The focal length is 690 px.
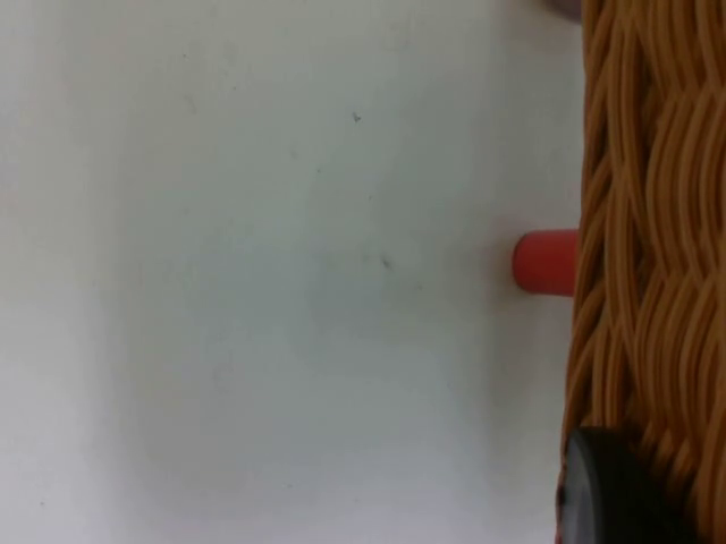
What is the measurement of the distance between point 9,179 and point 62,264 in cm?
3.1

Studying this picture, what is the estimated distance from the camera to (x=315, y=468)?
0.27 m

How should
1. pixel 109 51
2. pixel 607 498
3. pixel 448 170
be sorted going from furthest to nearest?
1. pixel 448 170
2. pixel 109 51
3. pixel 607 498

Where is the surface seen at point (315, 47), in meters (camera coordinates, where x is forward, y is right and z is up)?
(0.266, -0.020, 0.091)

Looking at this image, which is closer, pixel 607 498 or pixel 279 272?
pixel 607 498

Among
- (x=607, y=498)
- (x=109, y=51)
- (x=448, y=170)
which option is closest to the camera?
(x=607, y=498)

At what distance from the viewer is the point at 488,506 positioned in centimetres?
30.4

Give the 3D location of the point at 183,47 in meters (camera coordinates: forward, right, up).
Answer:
(0.245, -0.064, 0.083)

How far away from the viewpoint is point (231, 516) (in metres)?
0.26

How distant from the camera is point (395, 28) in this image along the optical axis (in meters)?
0.28

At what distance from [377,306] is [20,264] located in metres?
0.13

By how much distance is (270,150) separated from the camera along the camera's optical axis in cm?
25.9

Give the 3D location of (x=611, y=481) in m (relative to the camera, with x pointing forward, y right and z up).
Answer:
(0.115, 0.040, -0.032)

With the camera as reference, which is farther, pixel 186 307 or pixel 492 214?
pixel 492 214

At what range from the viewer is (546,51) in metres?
0.32

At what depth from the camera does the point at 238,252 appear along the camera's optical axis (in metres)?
0.26

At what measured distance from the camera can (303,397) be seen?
267 millimetres

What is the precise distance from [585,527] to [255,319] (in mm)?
170

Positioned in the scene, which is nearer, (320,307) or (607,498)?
(607,498)

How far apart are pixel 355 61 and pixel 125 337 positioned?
0.445 ft

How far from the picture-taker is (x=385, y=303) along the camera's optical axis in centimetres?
28.1
